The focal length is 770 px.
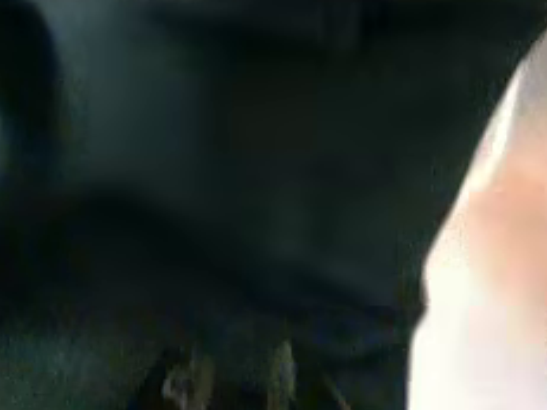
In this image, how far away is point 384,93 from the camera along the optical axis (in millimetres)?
194

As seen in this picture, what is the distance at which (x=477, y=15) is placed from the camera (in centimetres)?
19.5

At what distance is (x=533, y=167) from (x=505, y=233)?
0.81 inches

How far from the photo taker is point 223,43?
18.4cm

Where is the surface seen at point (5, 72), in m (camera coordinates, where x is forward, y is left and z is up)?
(0.183, 0.066, 0.032)

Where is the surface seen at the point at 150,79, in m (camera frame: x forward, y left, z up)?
(0.185, 0.030, 0.031)

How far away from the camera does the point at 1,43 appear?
182mm

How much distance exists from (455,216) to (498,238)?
14 mm

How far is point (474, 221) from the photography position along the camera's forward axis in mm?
222

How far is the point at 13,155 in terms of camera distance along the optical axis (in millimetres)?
188

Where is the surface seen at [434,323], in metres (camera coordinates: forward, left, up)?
(0.232, -0.047, -0.034)

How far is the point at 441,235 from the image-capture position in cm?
22.3

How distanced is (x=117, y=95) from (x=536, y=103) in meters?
0.113

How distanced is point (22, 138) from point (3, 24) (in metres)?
0.028

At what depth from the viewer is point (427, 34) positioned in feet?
0.635

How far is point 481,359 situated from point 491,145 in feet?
0.217

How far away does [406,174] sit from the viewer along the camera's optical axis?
0.202 meters
